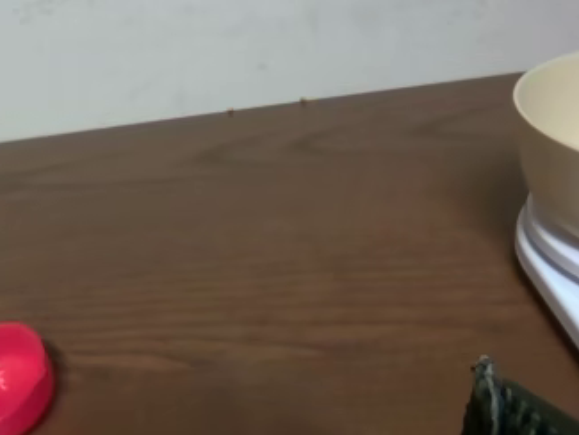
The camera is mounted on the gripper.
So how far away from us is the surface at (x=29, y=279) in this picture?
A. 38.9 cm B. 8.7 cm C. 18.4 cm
A
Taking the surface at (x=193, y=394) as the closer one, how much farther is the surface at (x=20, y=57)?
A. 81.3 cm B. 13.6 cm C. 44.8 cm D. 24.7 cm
D
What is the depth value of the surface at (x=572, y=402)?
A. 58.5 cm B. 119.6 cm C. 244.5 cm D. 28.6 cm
D
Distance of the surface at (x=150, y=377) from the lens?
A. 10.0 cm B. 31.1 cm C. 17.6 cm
B
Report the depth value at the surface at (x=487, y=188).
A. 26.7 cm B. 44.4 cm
B
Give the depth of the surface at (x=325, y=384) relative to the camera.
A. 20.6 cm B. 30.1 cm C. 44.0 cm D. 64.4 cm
B
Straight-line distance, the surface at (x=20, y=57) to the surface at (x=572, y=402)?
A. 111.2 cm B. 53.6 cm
B
